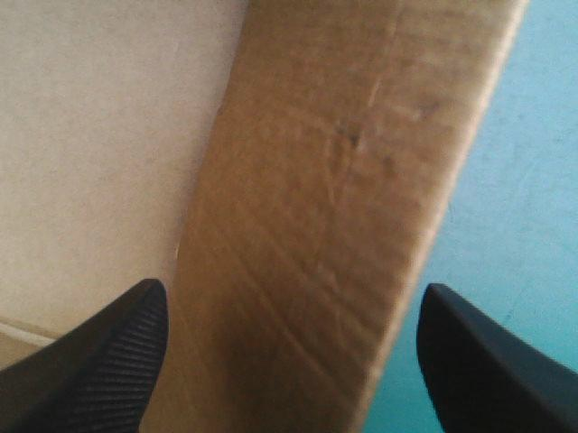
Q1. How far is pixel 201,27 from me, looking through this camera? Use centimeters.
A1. 16.9 centimeters.

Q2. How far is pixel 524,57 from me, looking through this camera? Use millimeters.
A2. The depth is 171 millimeters.

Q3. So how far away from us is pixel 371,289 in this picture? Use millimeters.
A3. 75 millimeters, roughly.

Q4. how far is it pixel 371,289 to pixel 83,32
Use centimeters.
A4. Close to 15.2 centimeters.

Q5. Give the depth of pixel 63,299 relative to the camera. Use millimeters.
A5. 191 millimeters, roughly.

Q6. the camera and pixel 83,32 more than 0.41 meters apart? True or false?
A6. False

